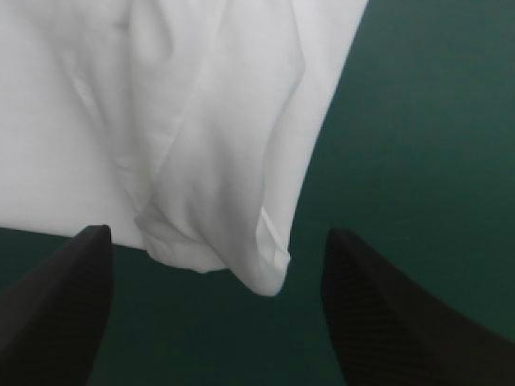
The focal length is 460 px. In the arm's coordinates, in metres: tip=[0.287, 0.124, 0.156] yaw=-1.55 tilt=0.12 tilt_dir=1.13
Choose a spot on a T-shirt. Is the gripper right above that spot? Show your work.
T-shirt: at (196, 122)
Where the gripper would land: (227, 204)
Error right in the picture ≈ -0.010 m
Error up in the picture ≈ 0.027 m
Picture right, in the arm's axes = (cos(yaw), sin(yaw)) = (cos(-1.55), sin(-1.55)) = (0.021, -1.000)
Picture up, in the arm's axes = (-sin(yaw), cos(yaw)) = (1.000, 0.021)
Move = error right * picture right + error up * picture up = -0.010 * (0.021, -1.000) + 0.027 * (1.000, 0.021) = (0.027, 0.011) m
New position = tip + move = (0.287, 0.124) + (0.027, 0.011) = (0.314, 0.135) m
Length of the move = sqrt(0.027^2 + 0.011^2) = 0.029 m
Lined up (within 0.02 m)? 0.029 >= 0.02, so no
